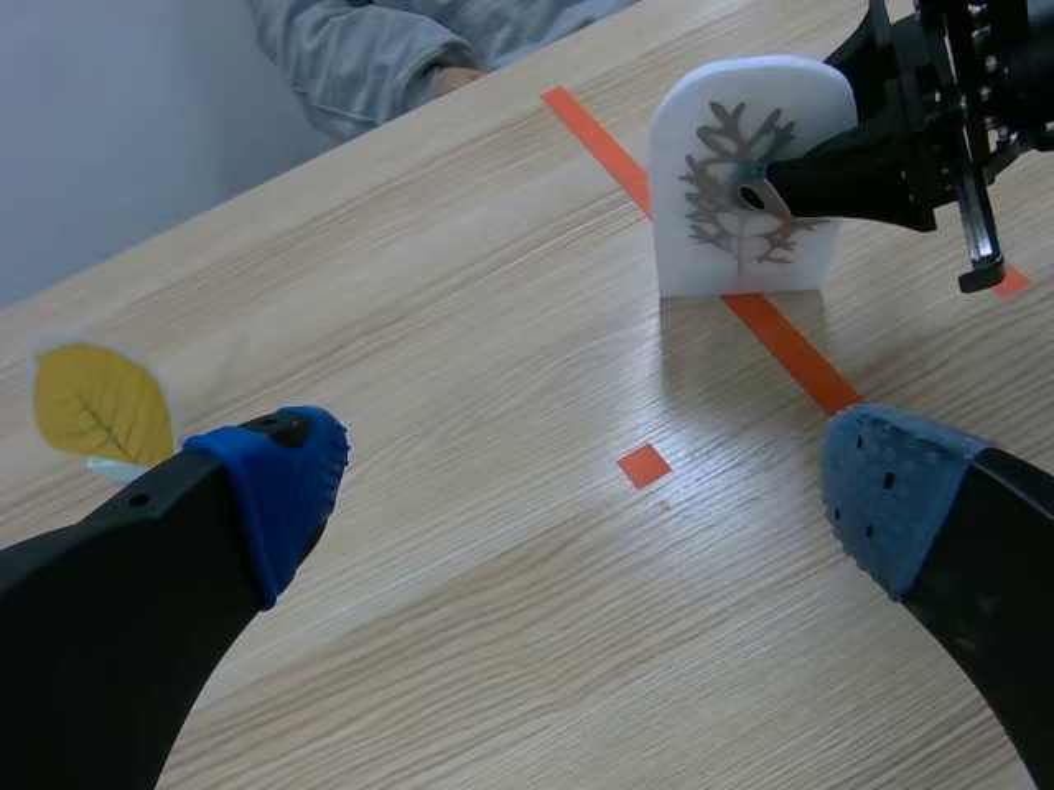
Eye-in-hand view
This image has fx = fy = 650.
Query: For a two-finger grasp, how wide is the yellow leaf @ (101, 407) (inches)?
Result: 2.7 in
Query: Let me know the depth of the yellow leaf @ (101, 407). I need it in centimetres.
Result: 33.7 cm
